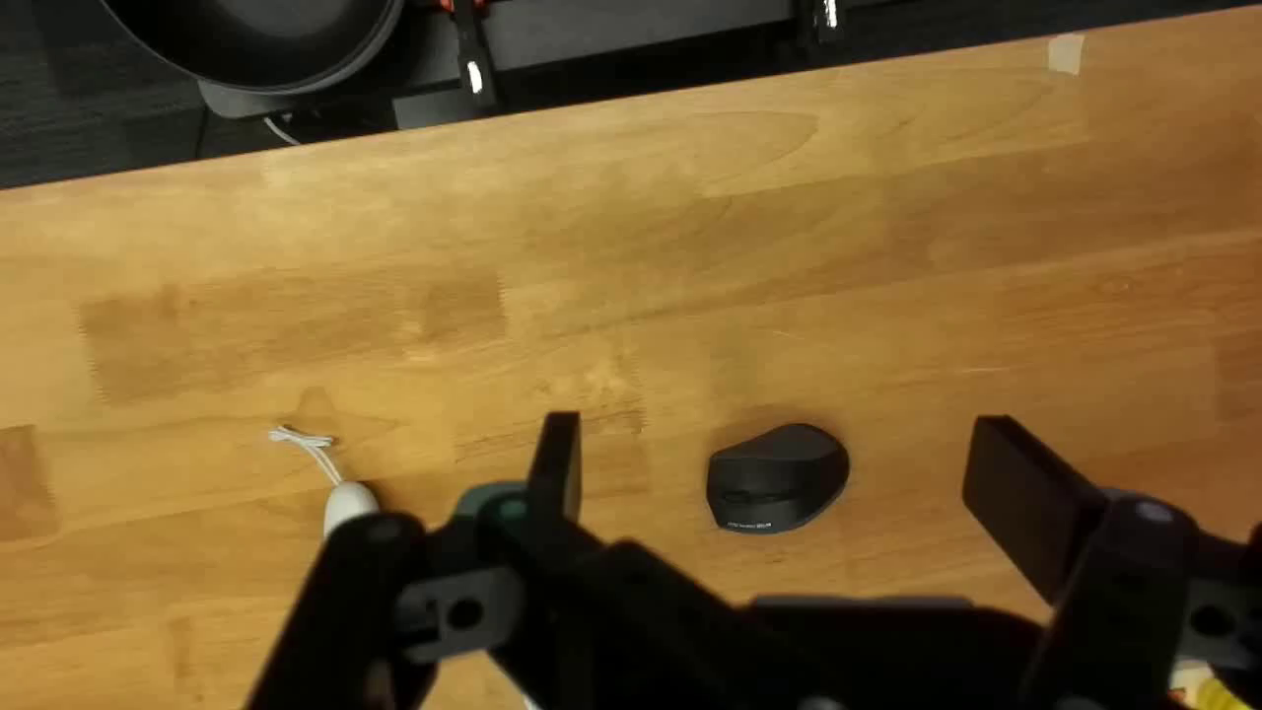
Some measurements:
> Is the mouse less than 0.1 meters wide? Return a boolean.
true
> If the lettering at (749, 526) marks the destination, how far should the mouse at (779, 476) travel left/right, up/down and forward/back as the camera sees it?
0.019 meters to the left, then 0.035 meters down, then 0.009 meters forward
